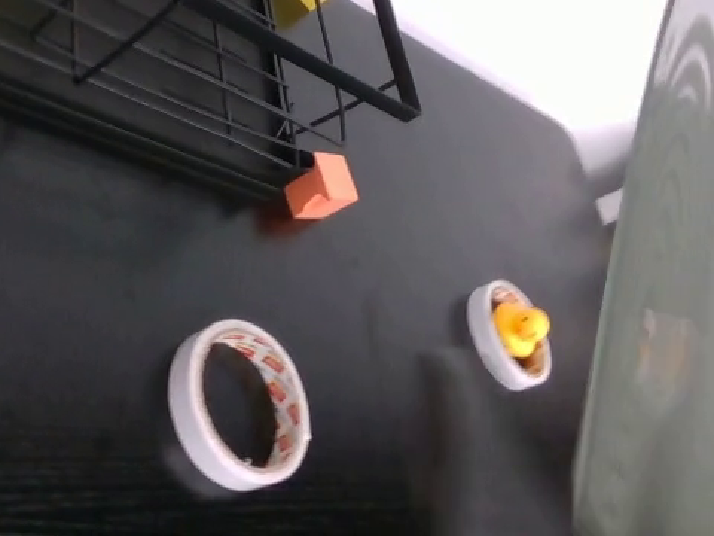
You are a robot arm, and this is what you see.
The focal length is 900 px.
To get rid of the tape roll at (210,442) with a single half-width crop, which side should I cut away, right or left?
Answer:
Left.
A card covers exactly one half of the image, right or left. Which half must it be if the tape roll is showing?
Answer:
Right.
